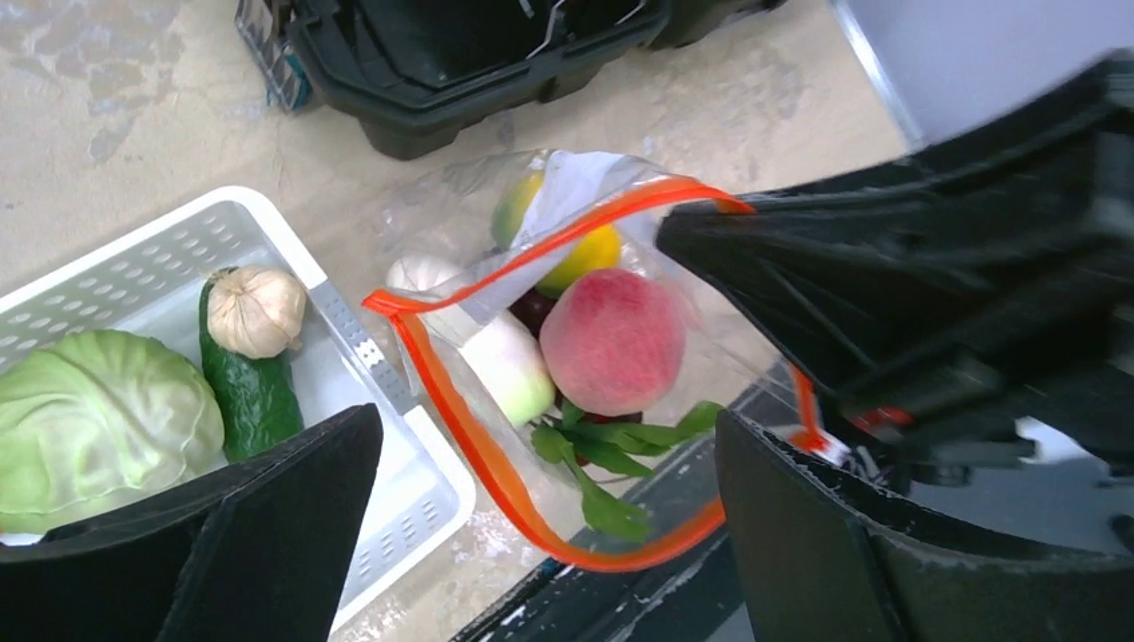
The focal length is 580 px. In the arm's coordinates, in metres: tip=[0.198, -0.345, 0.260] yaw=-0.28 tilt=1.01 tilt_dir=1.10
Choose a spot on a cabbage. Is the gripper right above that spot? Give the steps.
Cabbage: at (111, 428)
Spot straight below the gripper: (498, 414)
Error right in the picture ≈ -0.154 m
Error up in the picture ≈ -0.009 m
Picture right, in the arm's axes = (cos(yaw), sin(yaw)) = (cos(-0.28), sin(-0.28)) = (0.961, -0.276)
Picture up, in the arm's axes = (-sin(yaw), cos(yaw)) = (0.276, 0.961)
Move = error right * picture right + error up * picture up = -0.154 * (0.961, -0.276) + (-0.009) * (0.276, 0.961) = (-0.150, 0.034) m
New position = tip + move = (0.198, -0.345) + (-0.150, 0.034) = (0.048, -0.311) m
Distance to move = sqrt((-0.150)^2 + 0.034^2) = 0.154 m
Lined up (within 0.02 m)? 0.154 >= 0.02, so no
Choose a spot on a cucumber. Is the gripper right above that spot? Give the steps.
Cucumber: at (249, 381)
Spot straight below the gripper: (498, 414)
Error right in the picture ≈ -0.112 m
Error up in the picture ≈ 0.015 m
Picture right, in the arm's axes = (cos(yaw), sin(yaw)) = (cos(-0.28), sin(-0.28)) = (0.961, -0.276)
Picture up, in the arm's axes = (-sin(yaw), cos(yaw)) = (0.276, 0.961)
Move = error right * picture right + error up * picture up = -0.112 * (0.961, -0.276) + 0.015 * (0.276, 0.961) = (-0.103, 0.045) m
New position = tip + move = (0.198, -0.345) + (-0.103, 0.045) = (0.095, -0.300) m
Distance to move = sqrt((-0.103)^2 + 0.045^2) = 0.112 m
Lined up (within 0.02 m)? 0.112 >= 0.02, so no
